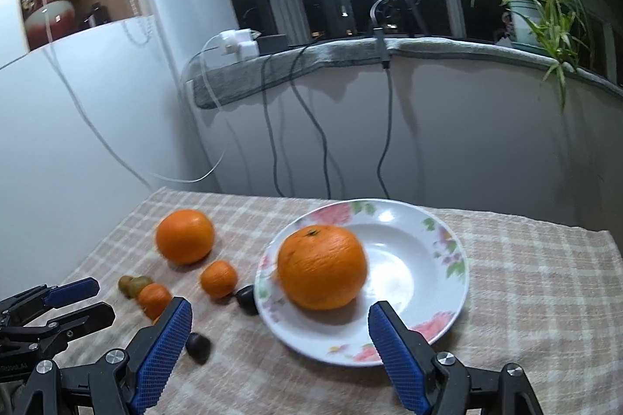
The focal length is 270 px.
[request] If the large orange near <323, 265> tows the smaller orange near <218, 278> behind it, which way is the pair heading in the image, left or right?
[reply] right
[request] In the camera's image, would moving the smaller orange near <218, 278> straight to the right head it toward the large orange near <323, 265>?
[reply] yes
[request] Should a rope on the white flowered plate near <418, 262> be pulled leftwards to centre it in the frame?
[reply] yes
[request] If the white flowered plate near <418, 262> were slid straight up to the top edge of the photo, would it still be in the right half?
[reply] yes
